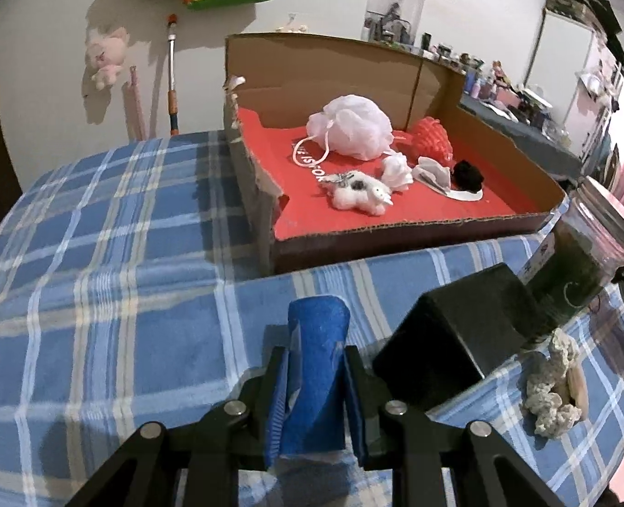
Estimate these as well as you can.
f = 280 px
Operator: Could you estimate how far the surface at (313, 441) is from the camera? Round it.
Robot: 0.09 m.
Operator: How far back from the lens is the surface at (297, 108)? Round it.
Robot: 0.35 m.
Operator: Estimate depth: the surface at (167, 81). Round it.
Robot: 0.90 m.
Operator: What's the depth of the black cube-shaped box at (457, 332) in this frame? Round it.
Robot: 0.09 m.
Operator: Checking: how far is the surface at (501, 258) from my camera right now? Round it.
Robot: 0.23 m.
